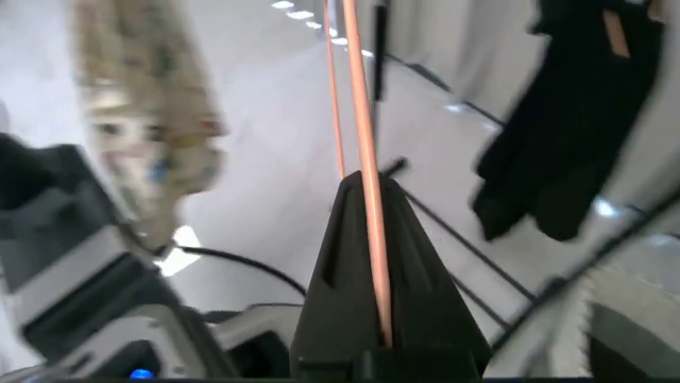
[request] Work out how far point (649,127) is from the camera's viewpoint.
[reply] That's 113.1 cm.
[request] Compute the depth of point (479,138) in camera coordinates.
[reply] About 156.5 cm.
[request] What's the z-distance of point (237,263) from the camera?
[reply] It's roughly 126.2 cm from the lens.
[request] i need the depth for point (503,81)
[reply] 151.2 cm, roughly.
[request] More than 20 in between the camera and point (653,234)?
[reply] yes
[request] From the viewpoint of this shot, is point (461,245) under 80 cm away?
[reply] no
